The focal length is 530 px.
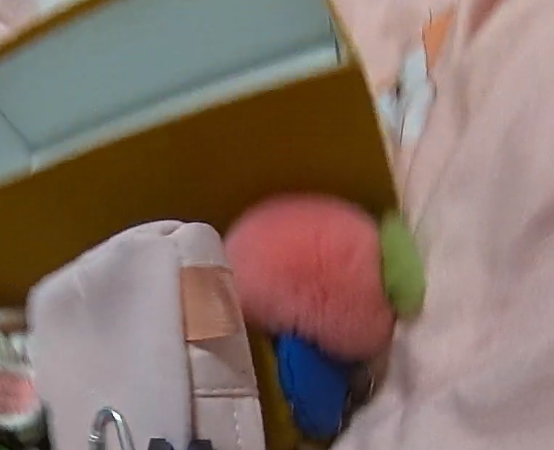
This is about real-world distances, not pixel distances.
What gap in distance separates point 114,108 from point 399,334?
1.083 feet

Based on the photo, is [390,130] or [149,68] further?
[149,68]

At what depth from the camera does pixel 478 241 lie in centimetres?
21.6

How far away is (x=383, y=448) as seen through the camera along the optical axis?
0.198 m

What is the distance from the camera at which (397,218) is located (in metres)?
0.246

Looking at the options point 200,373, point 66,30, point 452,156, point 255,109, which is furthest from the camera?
point 66,30

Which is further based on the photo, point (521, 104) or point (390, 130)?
point (390, 130)

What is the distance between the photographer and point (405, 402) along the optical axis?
21.0 cm

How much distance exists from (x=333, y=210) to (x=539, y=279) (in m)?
0.089

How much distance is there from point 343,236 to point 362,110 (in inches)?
2.06

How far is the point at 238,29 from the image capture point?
409mm

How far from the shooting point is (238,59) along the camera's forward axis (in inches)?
16.84

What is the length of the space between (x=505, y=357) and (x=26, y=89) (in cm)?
41.7

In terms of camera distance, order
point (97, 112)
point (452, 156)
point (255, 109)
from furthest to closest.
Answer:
point (97, 112) > point (452, 156) > point (255, 109)

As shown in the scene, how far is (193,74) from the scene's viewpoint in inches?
17.15

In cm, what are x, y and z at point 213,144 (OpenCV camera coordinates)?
(-2.6, -3.4, 22.7)

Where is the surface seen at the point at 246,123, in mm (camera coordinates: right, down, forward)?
(-11, -42, 221)

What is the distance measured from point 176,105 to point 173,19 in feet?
0.243

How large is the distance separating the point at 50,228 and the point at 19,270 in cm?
4.2

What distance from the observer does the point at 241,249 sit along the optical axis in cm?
22.9

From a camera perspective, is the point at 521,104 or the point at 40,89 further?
the point at 40,89

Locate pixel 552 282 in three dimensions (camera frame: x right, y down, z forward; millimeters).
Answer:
(103, 17, 183)

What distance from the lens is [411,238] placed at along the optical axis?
23.6cm
